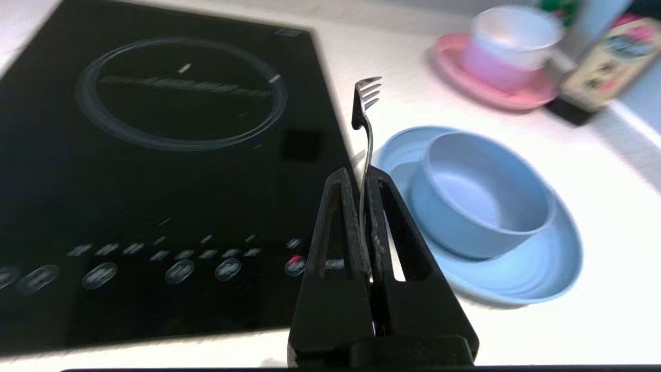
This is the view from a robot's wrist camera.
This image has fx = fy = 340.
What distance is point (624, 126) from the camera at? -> The camera is 0.465 m from point (624, 126).
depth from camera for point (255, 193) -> 0.265 m, roughly.
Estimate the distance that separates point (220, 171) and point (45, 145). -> About 0.132 m apart.
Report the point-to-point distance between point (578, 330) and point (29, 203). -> The distance is about 0.400 m.
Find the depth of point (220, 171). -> It's about 0.272 m away.
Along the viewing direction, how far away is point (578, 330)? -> Somewhere near 0.247 m.
